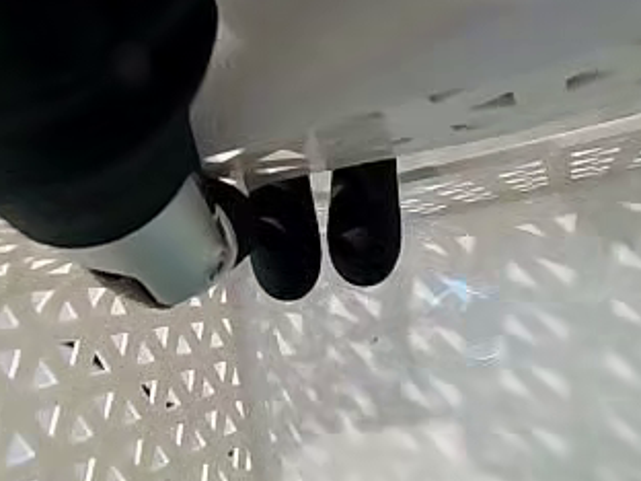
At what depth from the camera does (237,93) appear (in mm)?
85

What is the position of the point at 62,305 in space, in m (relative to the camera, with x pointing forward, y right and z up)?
(0.162, -0.065, -0.016)

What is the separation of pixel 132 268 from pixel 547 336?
0.577 feet

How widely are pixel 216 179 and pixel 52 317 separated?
0.08 metres

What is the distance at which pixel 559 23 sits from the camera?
71 millimetres

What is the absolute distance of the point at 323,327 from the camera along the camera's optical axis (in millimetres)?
253

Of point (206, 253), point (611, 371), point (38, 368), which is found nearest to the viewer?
point (206, 253)

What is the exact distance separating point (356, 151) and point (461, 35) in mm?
32

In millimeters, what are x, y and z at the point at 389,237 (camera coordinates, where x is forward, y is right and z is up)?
(110, 12, 1)

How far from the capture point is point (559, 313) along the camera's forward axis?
8.88 inches

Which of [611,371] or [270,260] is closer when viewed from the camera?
[270,260]

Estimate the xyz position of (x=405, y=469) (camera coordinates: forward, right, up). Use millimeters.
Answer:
(249, 32, -87)

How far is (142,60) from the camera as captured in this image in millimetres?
57

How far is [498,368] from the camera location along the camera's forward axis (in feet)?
0.77

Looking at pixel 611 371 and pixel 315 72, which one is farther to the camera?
pixel 611 371

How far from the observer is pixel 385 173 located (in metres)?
0.12

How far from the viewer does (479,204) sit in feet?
0.76

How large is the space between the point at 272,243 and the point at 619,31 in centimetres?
7.3

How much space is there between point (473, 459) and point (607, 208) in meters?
0.10

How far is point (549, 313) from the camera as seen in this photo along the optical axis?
0.23 m

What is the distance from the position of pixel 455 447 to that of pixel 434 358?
34mm

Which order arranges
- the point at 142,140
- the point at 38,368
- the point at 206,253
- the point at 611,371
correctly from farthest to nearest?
the point at 611,371, the point at 38,368, the point at 206,253, the point at 142,140

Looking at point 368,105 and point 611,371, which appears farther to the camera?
point 611,371
